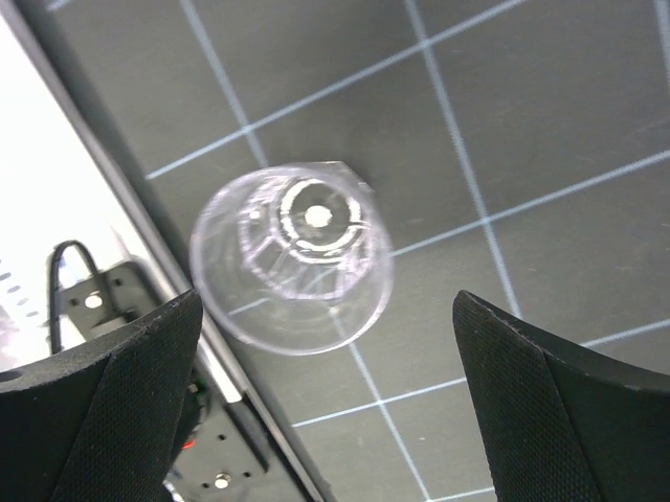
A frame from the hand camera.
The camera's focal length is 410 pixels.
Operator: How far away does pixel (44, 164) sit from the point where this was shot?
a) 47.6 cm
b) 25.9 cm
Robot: b
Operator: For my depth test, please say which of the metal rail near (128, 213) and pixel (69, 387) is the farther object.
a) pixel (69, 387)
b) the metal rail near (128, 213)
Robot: b
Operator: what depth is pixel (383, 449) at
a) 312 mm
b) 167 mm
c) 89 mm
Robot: a
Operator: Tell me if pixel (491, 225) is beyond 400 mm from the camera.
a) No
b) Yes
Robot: a
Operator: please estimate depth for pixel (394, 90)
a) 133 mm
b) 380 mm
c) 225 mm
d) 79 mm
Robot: c
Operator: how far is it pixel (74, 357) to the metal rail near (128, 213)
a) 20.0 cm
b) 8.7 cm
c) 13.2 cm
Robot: a
